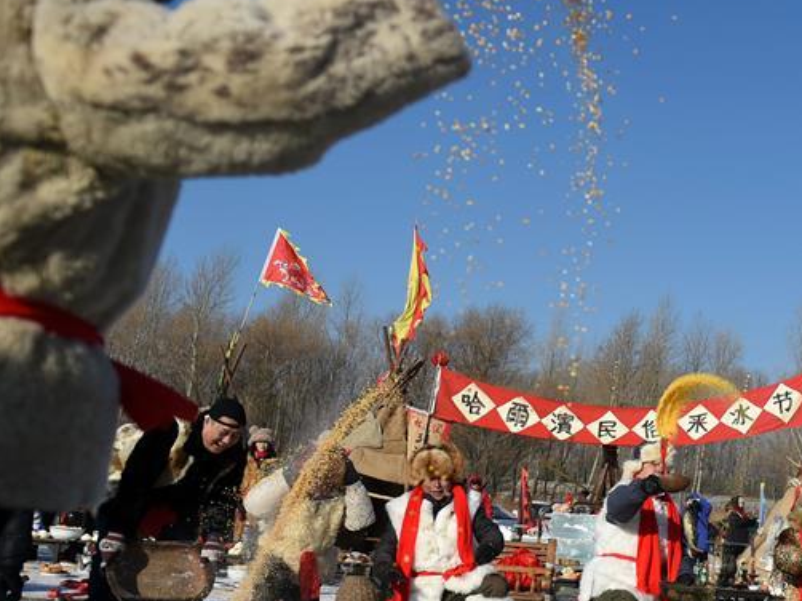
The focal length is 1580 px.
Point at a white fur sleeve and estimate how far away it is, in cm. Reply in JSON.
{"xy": [240, 64], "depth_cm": 188.9}
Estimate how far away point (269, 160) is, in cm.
194.0
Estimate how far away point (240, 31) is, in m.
1.898
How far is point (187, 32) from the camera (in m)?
1.880
